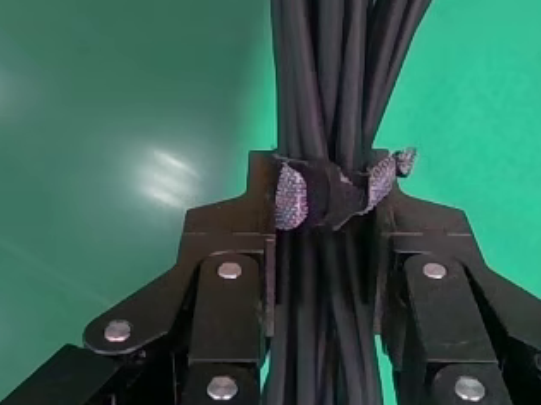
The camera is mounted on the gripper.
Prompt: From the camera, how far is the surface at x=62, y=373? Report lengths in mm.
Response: 101 mm, roughly.

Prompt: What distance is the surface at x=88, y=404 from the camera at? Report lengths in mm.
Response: It's 96 mm away.

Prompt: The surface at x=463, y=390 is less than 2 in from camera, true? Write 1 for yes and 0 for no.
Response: 0

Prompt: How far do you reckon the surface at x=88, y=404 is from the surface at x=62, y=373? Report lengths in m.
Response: It comes to 0.007 m.

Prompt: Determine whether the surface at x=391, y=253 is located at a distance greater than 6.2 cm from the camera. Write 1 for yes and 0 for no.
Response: 1

